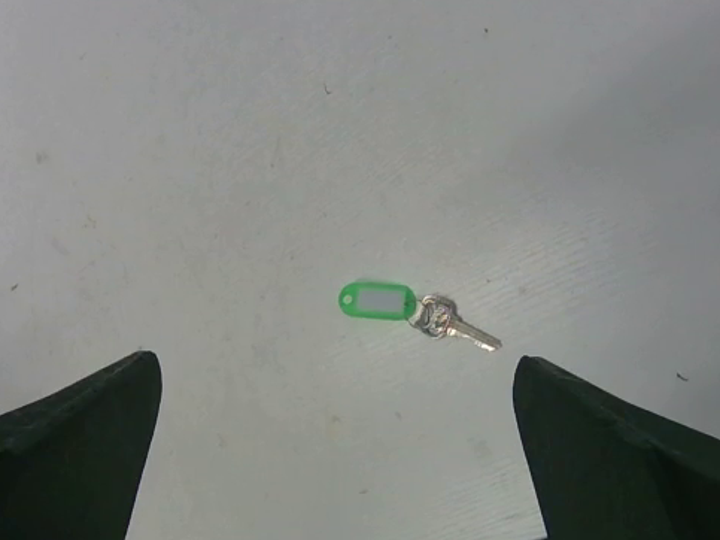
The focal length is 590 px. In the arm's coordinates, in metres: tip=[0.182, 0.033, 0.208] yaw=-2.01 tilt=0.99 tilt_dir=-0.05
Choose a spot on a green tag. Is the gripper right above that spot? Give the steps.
Green tag: pixel (365, 299)
Spot straight below the gripper: (522, 327)
Offset right in the image ≈ -0.098 m
Offset up in the image ≈ 0.016 m
Image right, in the arm's axes = (cos(yaw), sin(yaw)) = (cos(-2.01), sin(-2.01)) = (-0.425, -0.905)
Image up, in the arm's axes = (-sin(yaw), cos(yaw)) = (0.905, -0.425)
Move = offset right × image right + offset up × image up = -0.098 × (-0.425, -0.905) + 0.016 × (0.905, -0.425) = (0.056, 0.082) m
Target = tip + move = (0.182, 0.033) + (0.056, 0.082) = (0.238, 0.115) m
Distance to move = √(0.056² + 0.082²) = 0.099 m
Lined up (within 0.02 m)? 0.099 ≥ 0.02, so no
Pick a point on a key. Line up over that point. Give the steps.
Key: pixel (437, 319)
Spot straight below the gripper: (522, 327)
Offset right in the image ≈ -0.051 m
Offset up in the image ≈ 0.003 m
Image right, in the arm's axes = (cos(yaw), sin(yaw)) = (cos(-2.01), sin(-2.01)) = (-0.425, -0.905)
Image up, in the arm's axes = (-sin(yaw), cos(yaw)) = (0.905, -0.425)
Move = offset right × image right + offset up × image up = -0.051 × (-0.425, -0.905) + 0.003 × (0.905, -0.425) = (0.024, 0.045) m
Target = tip + move = (0.182, 0.033) + (0.024, 0.045) = (0.206, 0.078) m
Distance to move = √(0.024² + 0.045²) = 0.051 m
Lined up already (within 0.02 m)? 0.051 ≥ 0.02, so no
